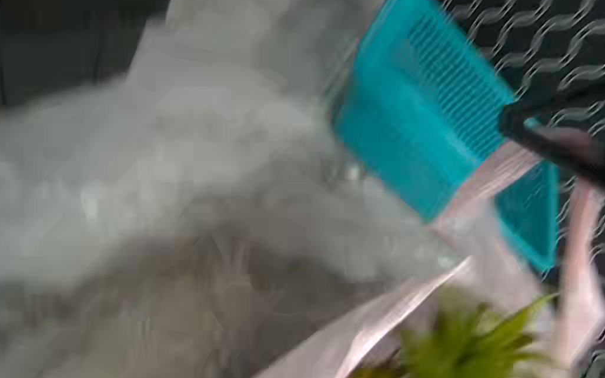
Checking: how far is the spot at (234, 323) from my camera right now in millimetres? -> about 336 millimetres
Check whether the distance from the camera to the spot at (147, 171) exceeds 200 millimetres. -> yes
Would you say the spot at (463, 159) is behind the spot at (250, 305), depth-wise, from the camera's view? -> yes
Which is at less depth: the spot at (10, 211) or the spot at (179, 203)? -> the spot at (10, 211)
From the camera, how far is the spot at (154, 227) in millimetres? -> about 336 millimetres
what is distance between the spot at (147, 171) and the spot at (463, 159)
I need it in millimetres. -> about 317 millimetres
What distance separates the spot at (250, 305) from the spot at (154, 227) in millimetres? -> about 102 millimetres
